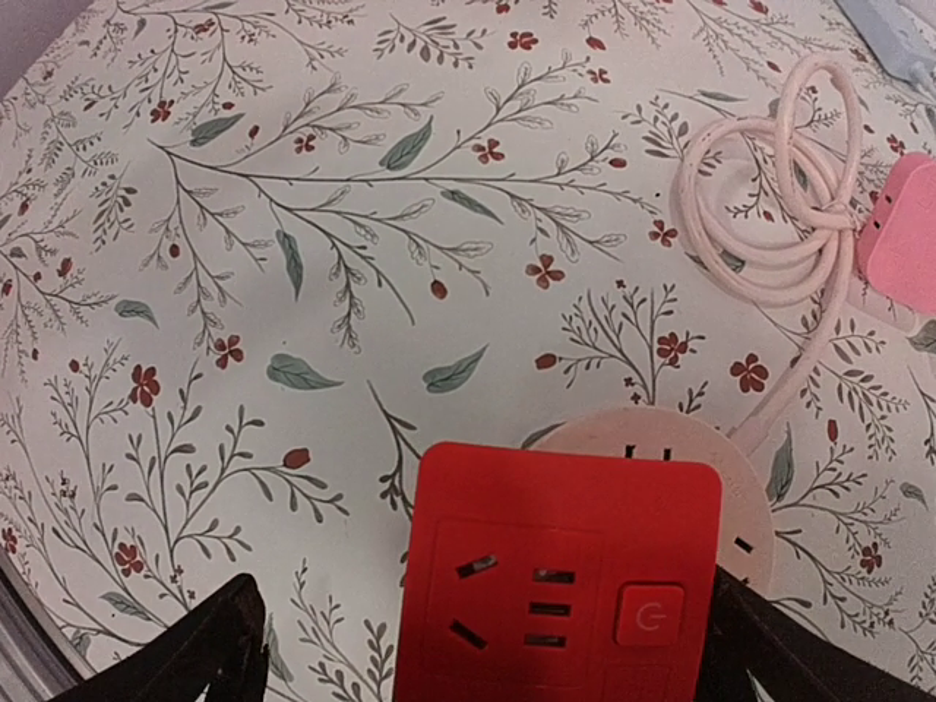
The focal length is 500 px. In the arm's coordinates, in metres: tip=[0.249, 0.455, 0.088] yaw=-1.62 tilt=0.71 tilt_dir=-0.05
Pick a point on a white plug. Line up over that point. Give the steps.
White plug: pixel (629, 432)
Spot straight below the gripper: (475, 605)
Offset right in the picture ≈ 0.048 m
Offset up in the picture ≈ 0.040 m
Picture right, in the arm's axes = (cos(yaw), sin(yaw)) = (cos(-1.62), sin(-1.62)) = (-0.049, -0.999)
Picture up, in the arm's axes = (-sin(yaw), cos(yaw)) = (0.999, -0.049)
Move = offset right × picture right + offset up × picture up = 0.048 × (-0.049, -0.999) + 0.040 × (0.999, -0.049) = (0.038, -0.050) m
Goal = tip + move = (0.249, 0.455) + (0.038, -0.050) = (0.287, 0.405) m
Length of the move = √(0.038² + (-0.050)²) = 0.063 m
Already lined up (within 0.02 m)? 0.063 ≥ 0.02, so no
